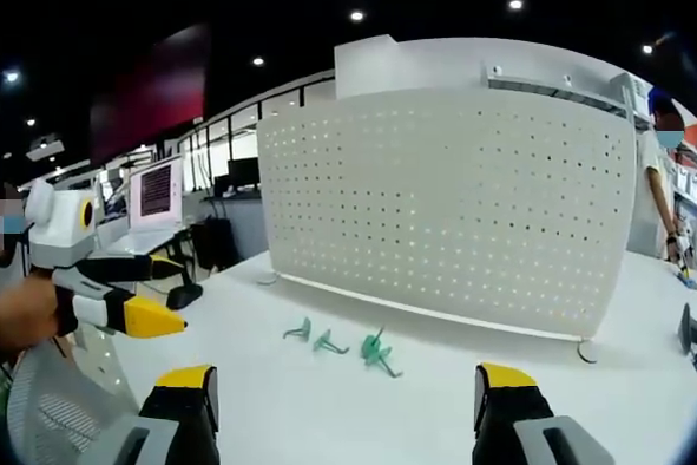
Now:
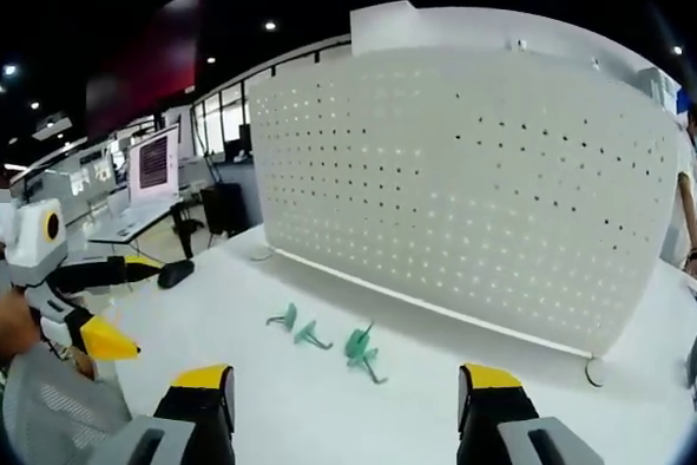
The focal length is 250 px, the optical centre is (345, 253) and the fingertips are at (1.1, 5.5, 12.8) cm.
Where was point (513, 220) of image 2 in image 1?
[499, 228]
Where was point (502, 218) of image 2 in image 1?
[489, 228]
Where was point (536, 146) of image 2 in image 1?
[517, 165]
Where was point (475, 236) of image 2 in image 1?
[466, 246]
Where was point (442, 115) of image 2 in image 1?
[436, 146]
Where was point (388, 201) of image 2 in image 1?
[389, 222]
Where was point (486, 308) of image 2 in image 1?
[480, 308]
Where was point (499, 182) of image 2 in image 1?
[487, 198]
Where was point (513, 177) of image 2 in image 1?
[499, 193]
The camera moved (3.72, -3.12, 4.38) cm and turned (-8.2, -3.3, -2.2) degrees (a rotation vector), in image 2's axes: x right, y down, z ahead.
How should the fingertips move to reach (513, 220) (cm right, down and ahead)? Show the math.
Match in image 1: (499, 228)
Lens distortion: too large to triangulate
Depth by eye ≈ 24.6 cm
Right of the camera ≈ 19.9 cm
Down from the camera ≈ -3.9 cm
From the fingertips = (right, down, depth) - fingertips = (19.9, -3.9, 24.6) - (1.1, 5.5, 12.8) = (18.8, -9.4, 11.8) cm
If I closed now, would that point be between the fingertips? no
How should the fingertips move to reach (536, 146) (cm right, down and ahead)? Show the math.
Match in image 1: (517, 165)
Lens distortion: too large to triangulate
Depth by eye ≈ 19.4 cm
Right of the camera ≈ 20.6 cm
Down from the camera ≈ -11.5 cm
From the fingertips = (right, down, depth) - fingertips = (20.6, -11.5, 19.4) - (1.1, 5.5, 12.8) = (19.5, -17.0, 6.6) cm
If I closed now, would that point be between the fingertips? no
